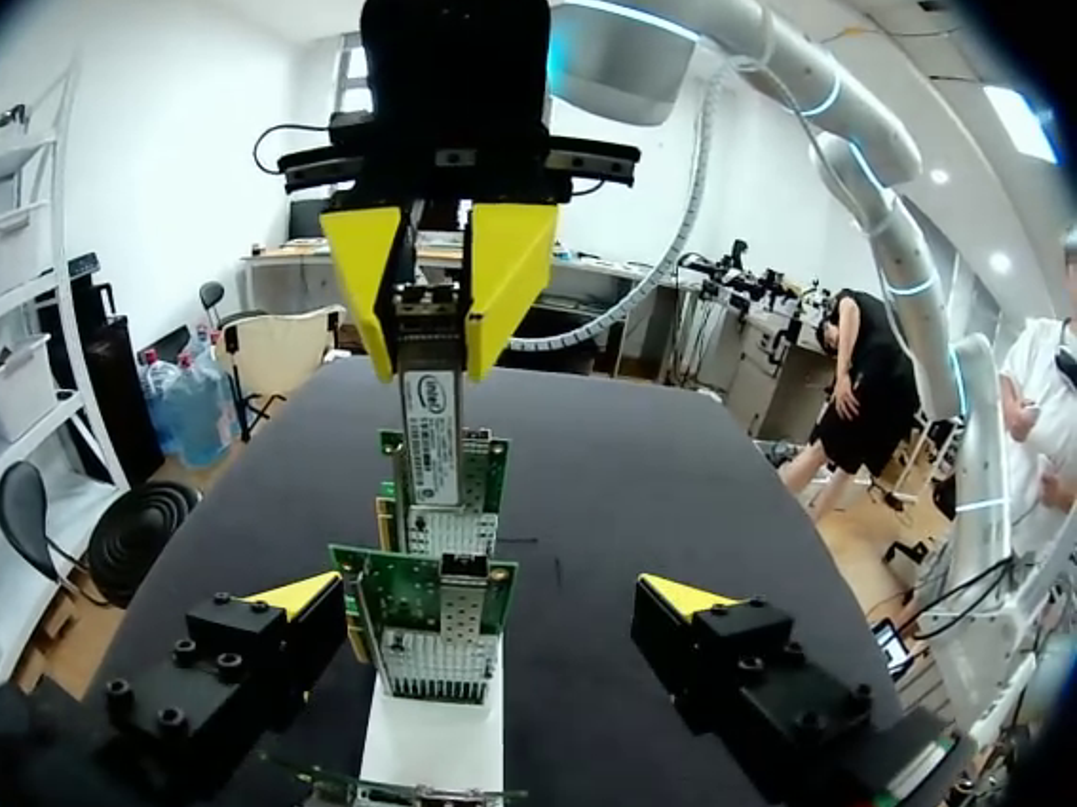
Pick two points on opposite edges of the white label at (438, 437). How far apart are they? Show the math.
Real span ≈ 1.2 cm
Endpoints: (407, 439), (456, 437)
Span in the image = sqrt((456 - 407)^2 + (439 - 437)^2) = 49 px
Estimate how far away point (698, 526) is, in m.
0.36
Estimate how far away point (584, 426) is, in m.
0.51
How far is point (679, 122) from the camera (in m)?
2.03
